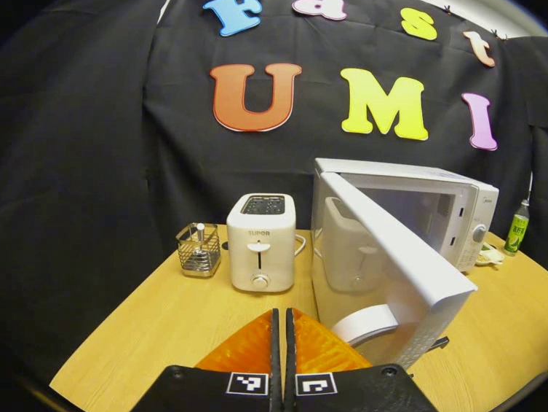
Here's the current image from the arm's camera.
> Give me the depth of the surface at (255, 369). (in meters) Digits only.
0.075
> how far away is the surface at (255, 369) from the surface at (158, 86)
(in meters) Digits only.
0.974
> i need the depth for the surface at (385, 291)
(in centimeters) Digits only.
12.6
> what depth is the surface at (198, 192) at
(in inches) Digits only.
32.3
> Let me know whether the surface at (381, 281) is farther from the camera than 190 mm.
no
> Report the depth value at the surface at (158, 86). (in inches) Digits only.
27.7
